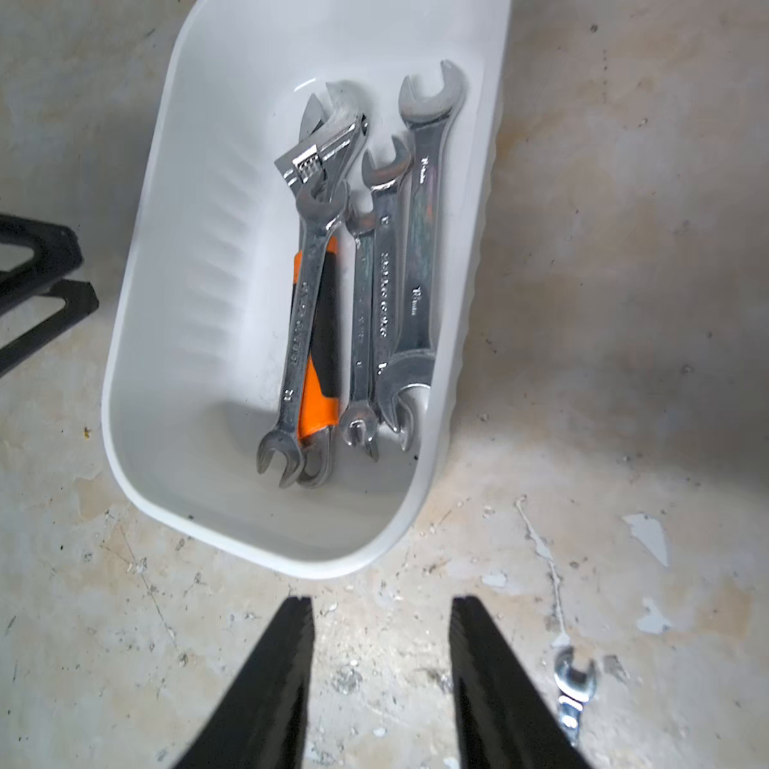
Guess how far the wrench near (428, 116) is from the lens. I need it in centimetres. About 21.5 cm
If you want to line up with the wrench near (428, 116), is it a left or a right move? Right
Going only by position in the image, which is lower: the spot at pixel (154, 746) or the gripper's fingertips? The spot at pixel (154, 746)
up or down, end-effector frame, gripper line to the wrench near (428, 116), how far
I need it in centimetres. 10.2 cm up
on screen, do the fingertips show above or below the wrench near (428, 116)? Below
